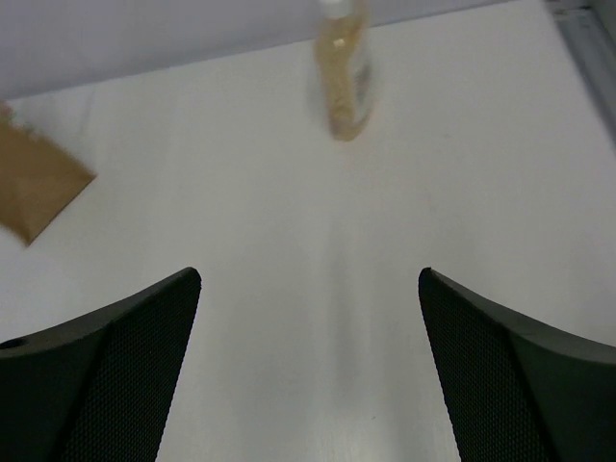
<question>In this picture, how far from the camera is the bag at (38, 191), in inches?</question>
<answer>20.1 in</answer>
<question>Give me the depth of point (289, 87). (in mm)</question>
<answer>567 mm</answer>
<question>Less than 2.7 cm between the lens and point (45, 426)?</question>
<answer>no</answer>
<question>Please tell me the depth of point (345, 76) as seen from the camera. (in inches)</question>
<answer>16.0 in</answer>
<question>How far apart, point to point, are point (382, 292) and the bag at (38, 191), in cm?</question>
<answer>48.0 cm</answer>
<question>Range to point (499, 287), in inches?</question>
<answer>15.3 in</answer>
